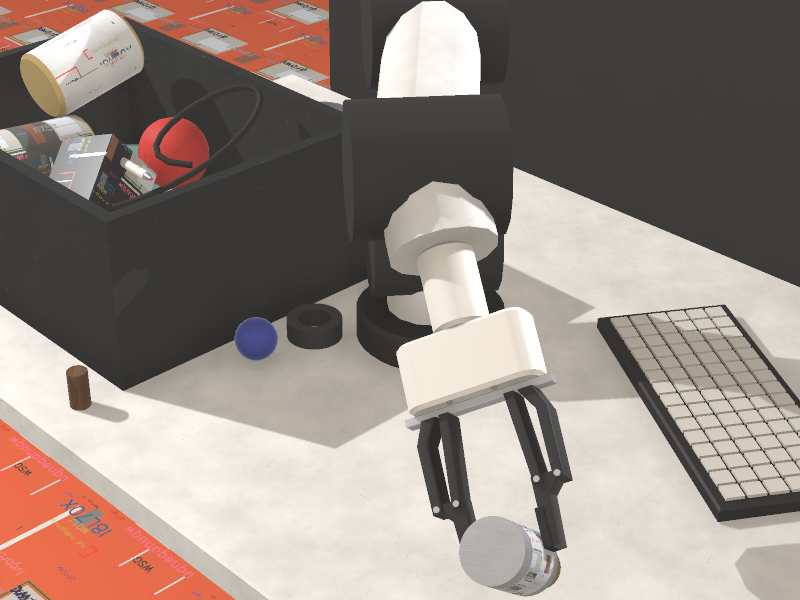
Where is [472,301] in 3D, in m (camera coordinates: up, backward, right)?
(-0.001, -1.082, 0.051)

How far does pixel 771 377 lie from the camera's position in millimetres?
1364

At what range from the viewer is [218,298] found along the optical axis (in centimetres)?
140.8

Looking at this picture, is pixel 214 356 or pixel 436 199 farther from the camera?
pixel 214 356

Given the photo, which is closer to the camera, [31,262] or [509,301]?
[31,262]

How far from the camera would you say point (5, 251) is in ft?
4.738

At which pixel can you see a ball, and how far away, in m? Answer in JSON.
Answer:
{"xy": [256, 338], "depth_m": 1.388}

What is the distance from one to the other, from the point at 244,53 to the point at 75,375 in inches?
107.32

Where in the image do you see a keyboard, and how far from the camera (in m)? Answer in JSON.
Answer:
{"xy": [715, 406], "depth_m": 1.323}

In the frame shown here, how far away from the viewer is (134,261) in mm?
1320

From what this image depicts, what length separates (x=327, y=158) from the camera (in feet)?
4.724

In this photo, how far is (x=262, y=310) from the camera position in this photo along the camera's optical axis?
1455mm

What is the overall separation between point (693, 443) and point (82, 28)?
2.499 feet

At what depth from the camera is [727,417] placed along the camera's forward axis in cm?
130.9

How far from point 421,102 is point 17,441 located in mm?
1544

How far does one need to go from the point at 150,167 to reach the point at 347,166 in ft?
1.549

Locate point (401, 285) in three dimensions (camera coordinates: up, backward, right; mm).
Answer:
(13, -1367, 1)

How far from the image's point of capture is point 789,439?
1282 millimetres
